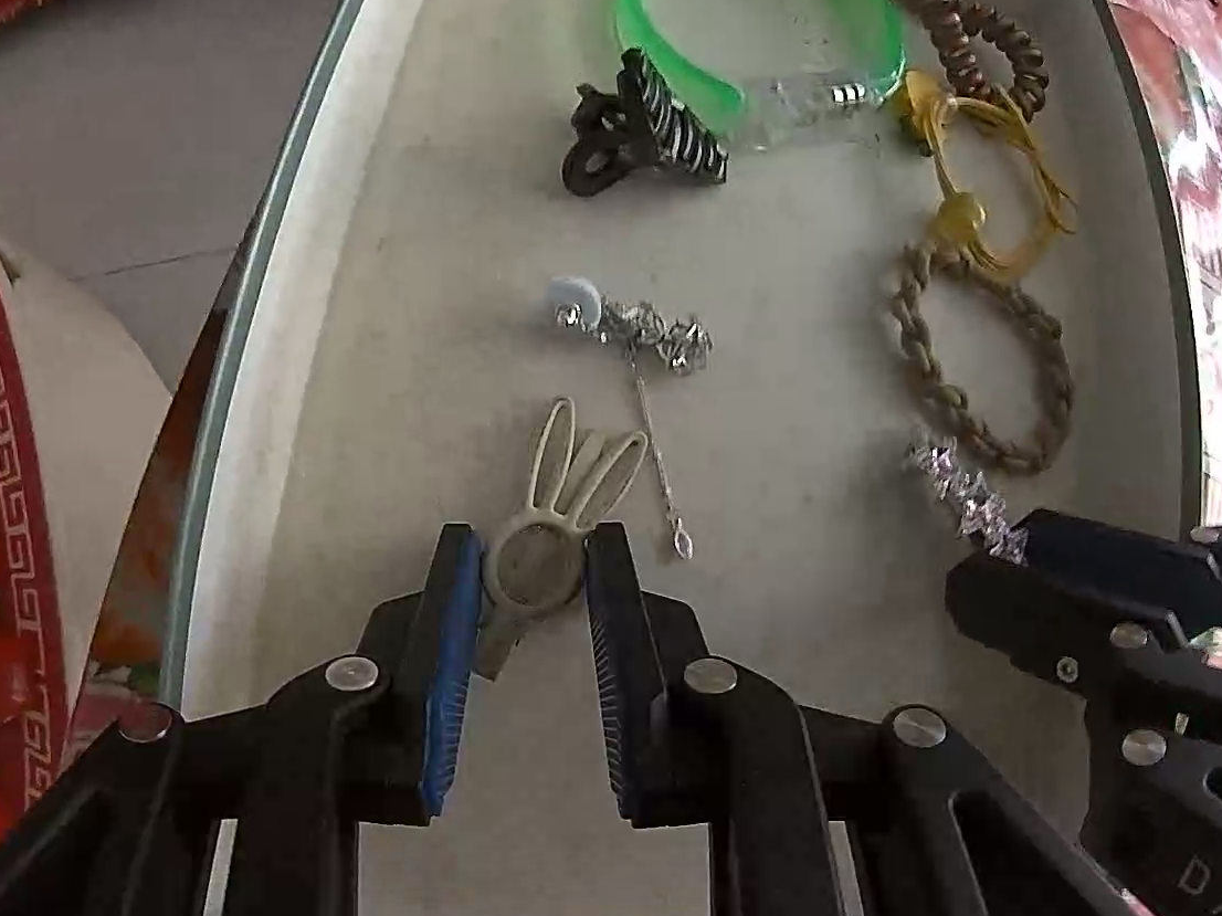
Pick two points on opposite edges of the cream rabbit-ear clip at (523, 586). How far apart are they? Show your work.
Actual size ≈ 5.2 cm
Endpoints: (481, 674), (598, 433)
Size in pixels = sqrt((598 - 481)^2 + (674 - 433)^2) = 268 px
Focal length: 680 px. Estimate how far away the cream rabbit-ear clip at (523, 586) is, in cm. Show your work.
Distance = focal length * actual size / size in pixels = 680 * 5.2 / 268 = 13.2 cm
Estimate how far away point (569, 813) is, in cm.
11.6
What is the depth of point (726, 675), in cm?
7.7
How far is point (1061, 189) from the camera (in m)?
0.141
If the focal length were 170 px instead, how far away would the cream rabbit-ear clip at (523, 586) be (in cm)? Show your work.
Distance = focal length * actual size / size in pixels = 170 * 5.2 / 268 = 3.3 cm
